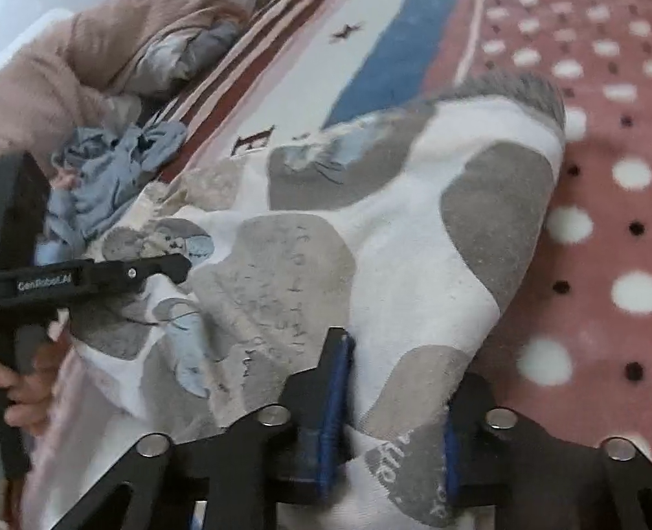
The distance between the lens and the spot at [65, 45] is 59.2 centimetres.
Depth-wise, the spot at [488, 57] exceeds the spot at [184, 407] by 7.4 centimetres.
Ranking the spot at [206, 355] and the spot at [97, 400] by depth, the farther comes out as the spot at [97, 400].
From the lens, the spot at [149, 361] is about 18.4 centimetres away.
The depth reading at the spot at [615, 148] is 14.1 centimetres.
